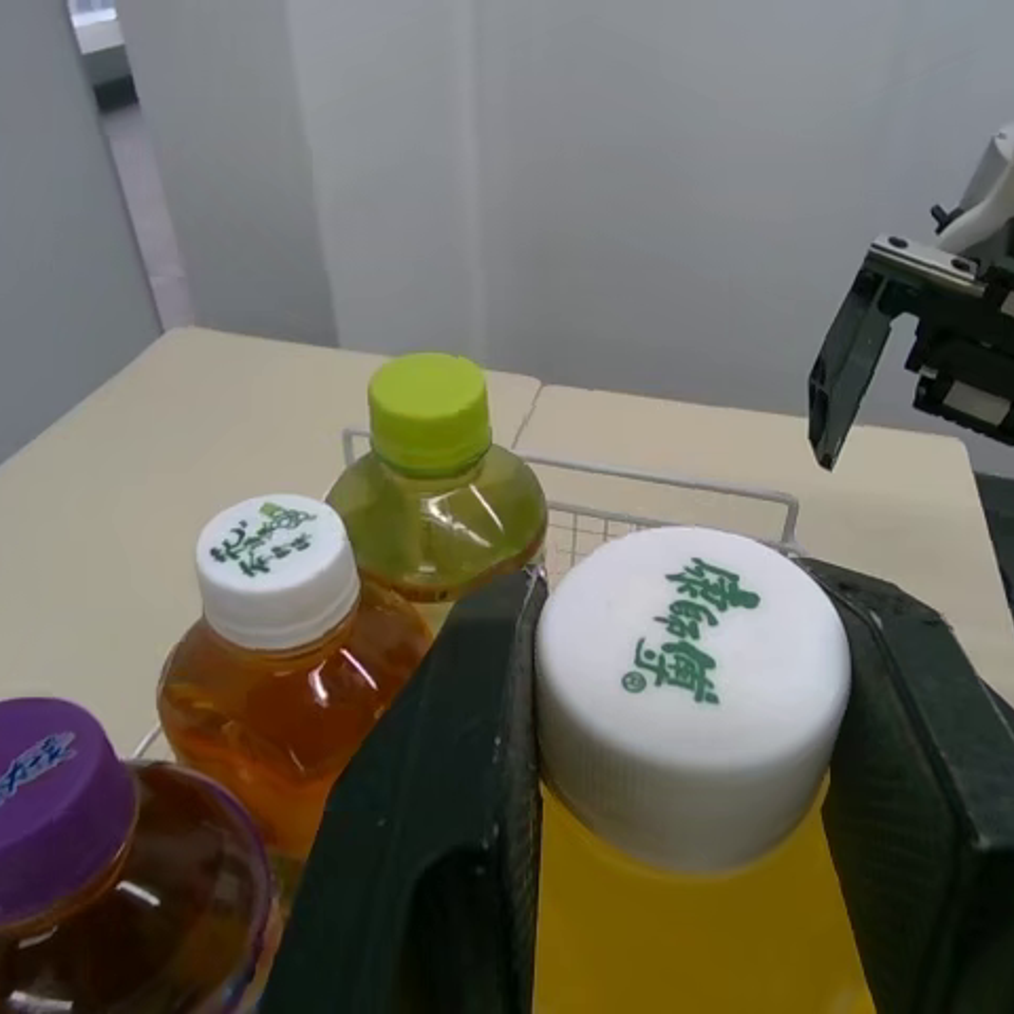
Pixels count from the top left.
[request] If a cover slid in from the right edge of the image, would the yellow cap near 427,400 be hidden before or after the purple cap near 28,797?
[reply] Before.
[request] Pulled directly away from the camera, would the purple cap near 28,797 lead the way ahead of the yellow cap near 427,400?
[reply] No.
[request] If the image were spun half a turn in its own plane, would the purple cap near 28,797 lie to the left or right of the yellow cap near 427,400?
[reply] Right.
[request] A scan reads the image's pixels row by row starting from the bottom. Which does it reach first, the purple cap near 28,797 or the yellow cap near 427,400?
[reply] The purple cap.
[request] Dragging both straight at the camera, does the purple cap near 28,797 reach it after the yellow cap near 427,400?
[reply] No.
